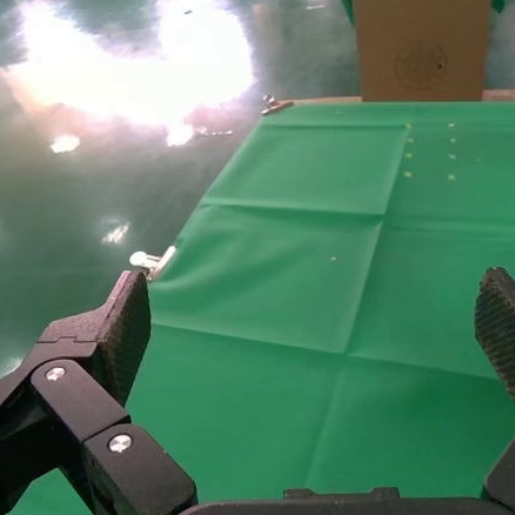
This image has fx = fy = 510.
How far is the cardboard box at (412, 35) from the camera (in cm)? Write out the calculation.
True span ~ 36.0 cm
Opposite edges: (358, 35), (488, 35)
Span in the image = 488 - 358 = 130 px
Depth = focal length * true span / span in the image = 510 * 36.0 / 130 = 141.2 cm
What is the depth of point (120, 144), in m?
2.402
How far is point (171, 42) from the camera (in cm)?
318.0
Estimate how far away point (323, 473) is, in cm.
52.7
